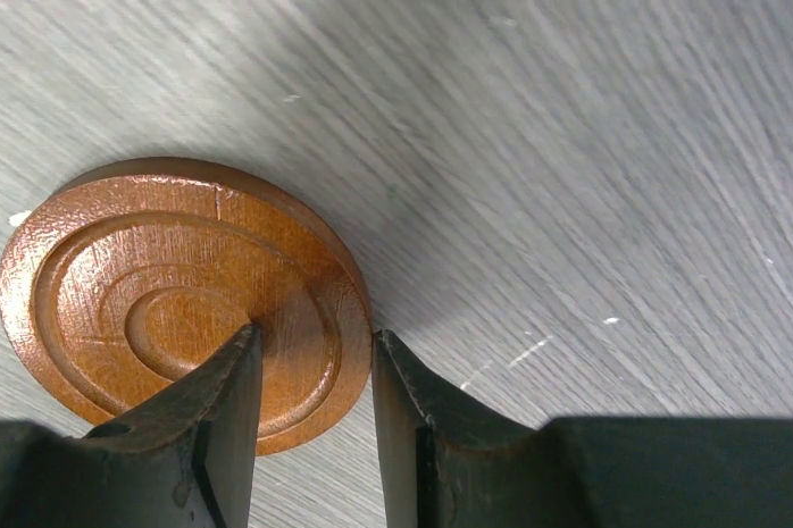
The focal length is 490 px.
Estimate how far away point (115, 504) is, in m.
0.050
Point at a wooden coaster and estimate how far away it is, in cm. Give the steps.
Location: (170, 250)
Edges: (0, 265), (370, 333)
Size in pixels = √((370 − 0)² + (333 − 265)²) = 376 px
Physical size ≈ 10.5 cm
Distance from the camera = focal length × physical size / size in pixels = 490 × 10.5 / 376 = 13.7 cm
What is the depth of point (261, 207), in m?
0.122
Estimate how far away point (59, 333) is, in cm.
14.9
